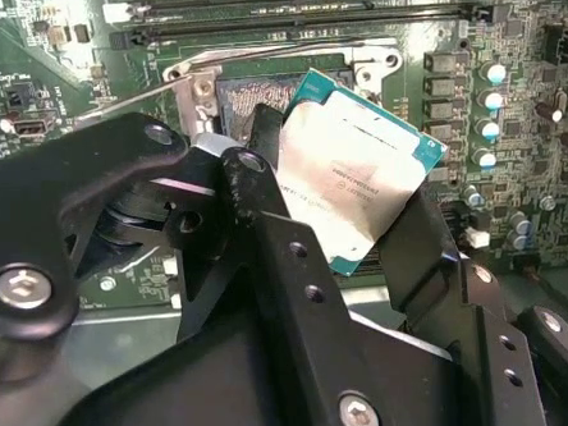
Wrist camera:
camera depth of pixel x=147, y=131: 108 mm
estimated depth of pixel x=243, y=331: 81 mm
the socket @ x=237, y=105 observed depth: 223 mm
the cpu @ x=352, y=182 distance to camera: 145 mm
